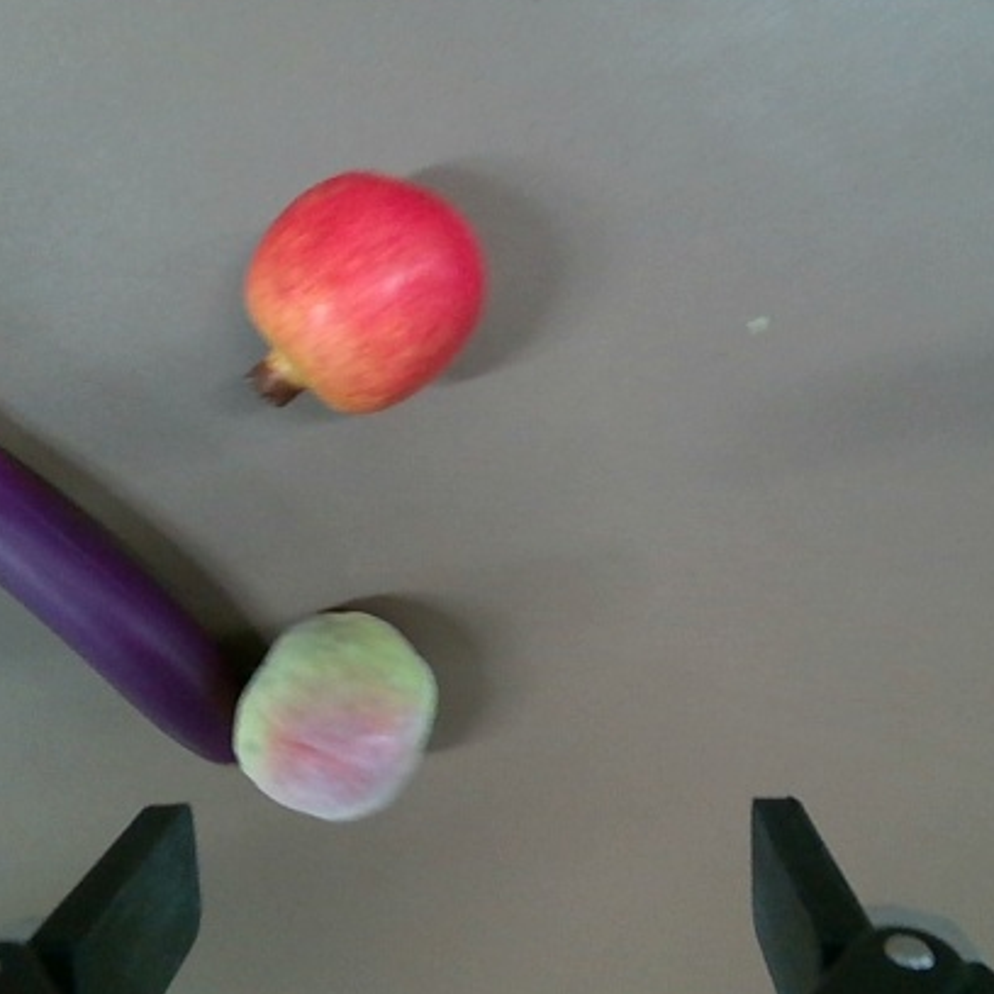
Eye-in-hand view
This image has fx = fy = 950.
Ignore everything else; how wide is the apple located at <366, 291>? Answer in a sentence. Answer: The estimated width of the apple located at <366, 291> is 7.5 cm.
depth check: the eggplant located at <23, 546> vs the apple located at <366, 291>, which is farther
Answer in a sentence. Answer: As for the eggplant located at <23, 546> and the apple located at <366, 291>, the farther away is the eggplant.
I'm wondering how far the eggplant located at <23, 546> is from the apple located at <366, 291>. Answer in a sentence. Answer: The 3D distance between the apple located at <366, 291> and the eggplant located at <23, 546> comes to 17.3 cm.
